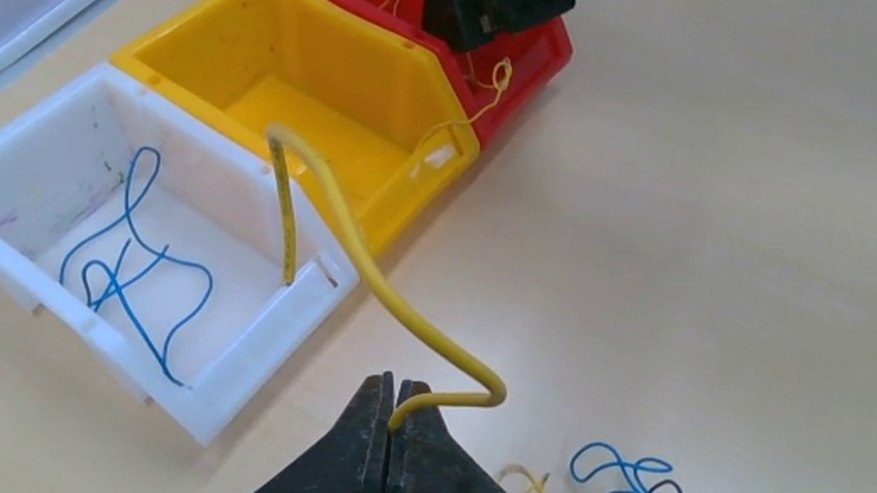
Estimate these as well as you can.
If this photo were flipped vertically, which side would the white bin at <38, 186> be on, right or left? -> Left
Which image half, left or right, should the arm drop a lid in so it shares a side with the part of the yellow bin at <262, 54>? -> Left
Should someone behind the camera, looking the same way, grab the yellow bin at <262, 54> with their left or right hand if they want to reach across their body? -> Right
